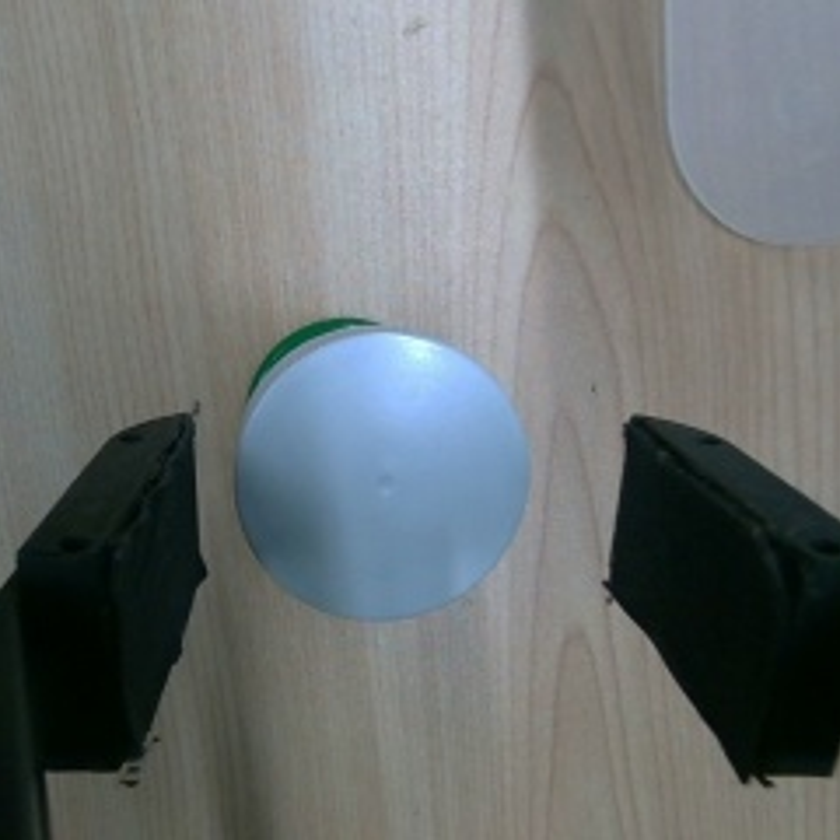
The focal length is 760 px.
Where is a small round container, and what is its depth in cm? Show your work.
Location: (383, 470)
Endpoints: (239, 469), (526, 469)
Size in pixels = 526 - 239 = 287 px
Real size: about 3.8 cm
Distance from the camera = focal length * real size / size in pixels = 760 * 3.8 / 287 = 10.1 cm
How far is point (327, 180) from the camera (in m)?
0.15
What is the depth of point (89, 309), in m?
0.15
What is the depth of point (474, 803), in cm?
17.3
